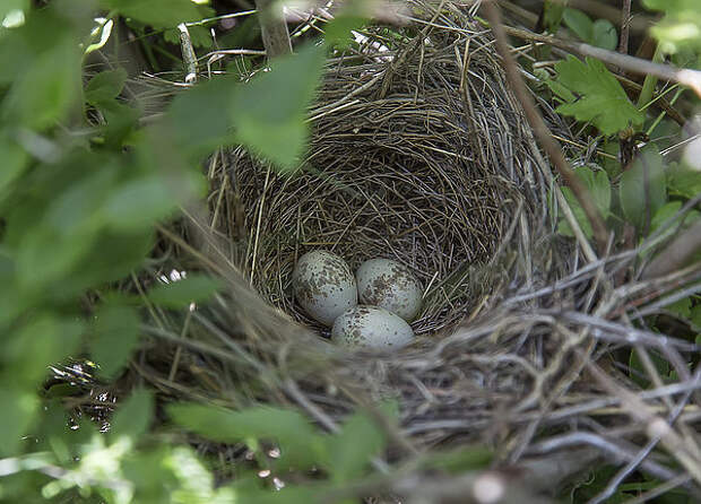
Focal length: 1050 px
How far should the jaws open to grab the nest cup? Close to 9 cm.
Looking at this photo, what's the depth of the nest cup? It's roughly 35 cm from the lens.
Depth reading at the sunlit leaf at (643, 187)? 27 cm, roughly.
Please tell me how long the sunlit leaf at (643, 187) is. It comes to about 2 cm.
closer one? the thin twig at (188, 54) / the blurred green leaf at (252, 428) It looks like the blurred green leaf is nearer.
